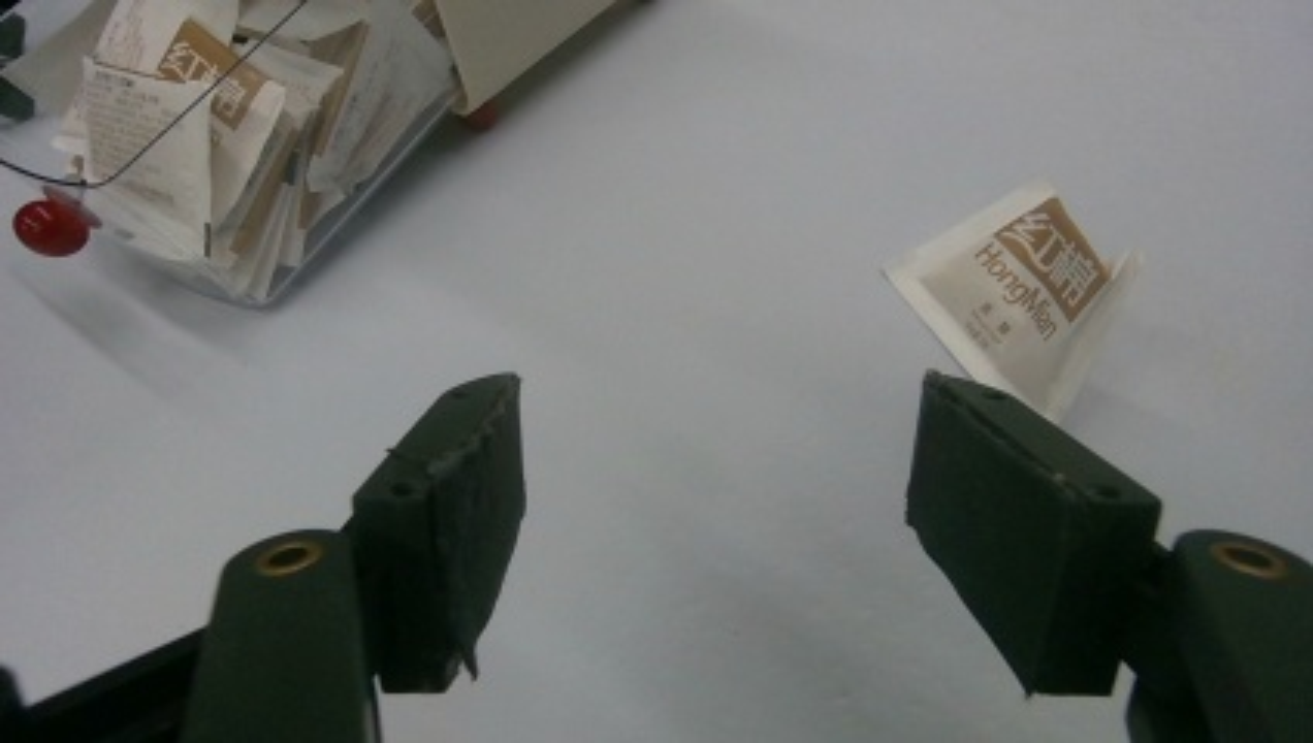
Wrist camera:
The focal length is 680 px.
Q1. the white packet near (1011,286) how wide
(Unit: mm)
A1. roughly 44 mm

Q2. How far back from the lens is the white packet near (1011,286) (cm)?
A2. roughly 17.9 cm

